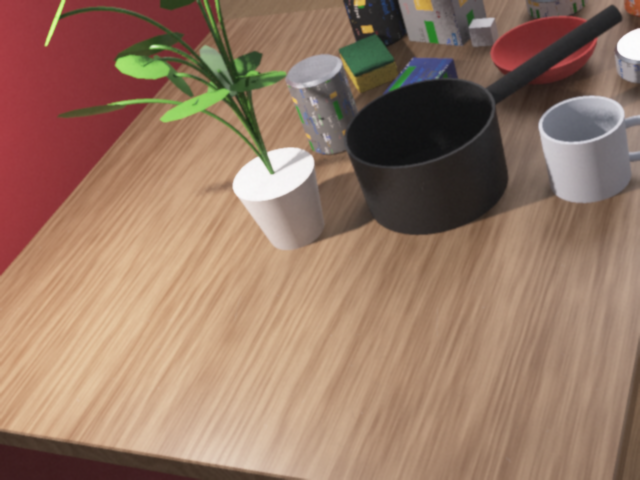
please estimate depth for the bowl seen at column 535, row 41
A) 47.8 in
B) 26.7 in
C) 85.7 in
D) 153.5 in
A)
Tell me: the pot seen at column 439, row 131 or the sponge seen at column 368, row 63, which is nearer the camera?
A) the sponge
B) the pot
B)
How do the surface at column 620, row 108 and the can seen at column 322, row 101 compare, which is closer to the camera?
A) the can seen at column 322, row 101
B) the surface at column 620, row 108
B)
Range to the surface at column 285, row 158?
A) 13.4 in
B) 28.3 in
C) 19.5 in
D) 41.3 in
D)
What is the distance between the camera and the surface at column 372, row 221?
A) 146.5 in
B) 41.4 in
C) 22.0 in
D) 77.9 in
B)
